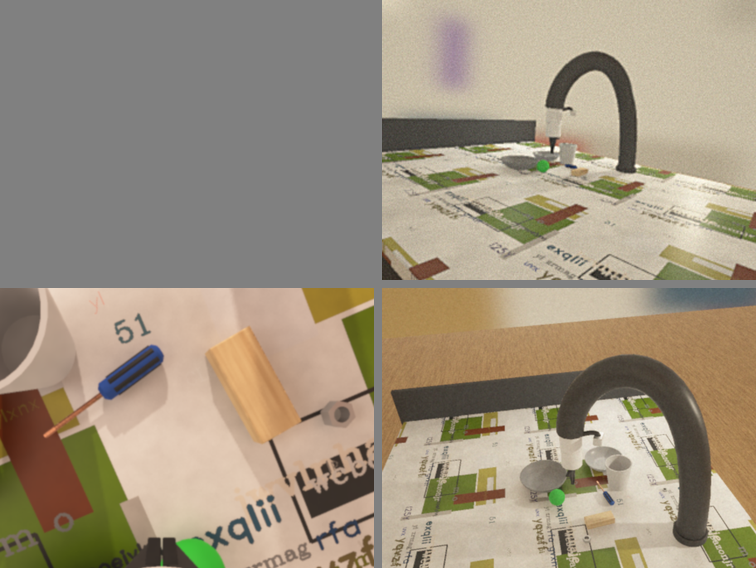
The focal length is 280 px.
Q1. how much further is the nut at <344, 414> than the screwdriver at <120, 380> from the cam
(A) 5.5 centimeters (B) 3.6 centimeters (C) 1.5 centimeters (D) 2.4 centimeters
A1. B

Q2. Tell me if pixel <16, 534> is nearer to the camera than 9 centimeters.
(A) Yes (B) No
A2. B

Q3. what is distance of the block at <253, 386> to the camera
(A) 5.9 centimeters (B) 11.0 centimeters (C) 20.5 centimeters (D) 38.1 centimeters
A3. C

